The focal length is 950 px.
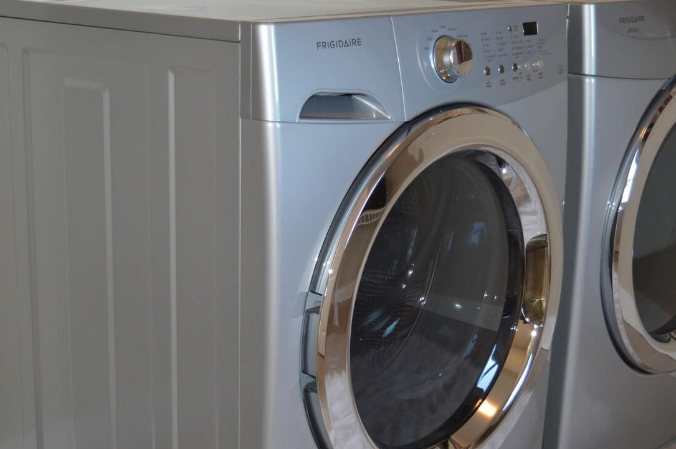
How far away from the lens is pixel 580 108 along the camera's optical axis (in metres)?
1.59

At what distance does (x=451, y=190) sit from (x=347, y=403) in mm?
357

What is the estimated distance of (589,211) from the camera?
5.34 feet

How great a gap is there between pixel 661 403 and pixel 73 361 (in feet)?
3.96

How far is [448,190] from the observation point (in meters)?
1.38

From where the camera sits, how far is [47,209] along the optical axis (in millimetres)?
1419

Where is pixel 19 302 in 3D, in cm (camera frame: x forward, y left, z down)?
(151, 51, 12)

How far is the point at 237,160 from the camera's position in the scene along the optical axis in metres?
1.13

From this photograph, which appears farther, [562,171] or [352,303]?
[562,171]

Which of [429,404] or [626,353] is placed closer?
[429,404]

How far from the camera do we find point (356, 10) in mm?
1277

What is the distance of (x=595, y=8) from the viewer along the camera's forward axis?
5.13 ft

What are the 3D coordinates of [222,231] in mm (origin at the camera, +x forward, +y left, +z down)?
(1171, 142, 9)

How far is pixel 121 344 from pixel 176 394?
13 cm

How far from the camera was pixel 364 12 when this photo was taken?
1.22 m

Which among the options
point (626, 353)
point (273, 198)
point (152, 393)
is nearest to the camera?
point (273, 198)

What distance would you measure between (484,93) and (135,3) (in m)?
0.52

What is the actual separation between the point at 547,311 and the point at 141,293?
645 mm

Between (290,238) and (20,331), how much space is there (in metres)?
0.61

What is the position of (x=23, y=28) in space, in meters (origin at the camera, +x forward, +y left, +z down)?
(1.39, 0.46, -0.29)

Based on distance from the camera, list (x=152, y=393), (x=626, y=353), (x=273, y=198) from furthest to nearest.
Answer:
(x=626, y=353) > (x=152, y=393) > (x=273, y=198)

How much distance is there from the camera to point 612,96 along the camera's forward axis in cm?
161
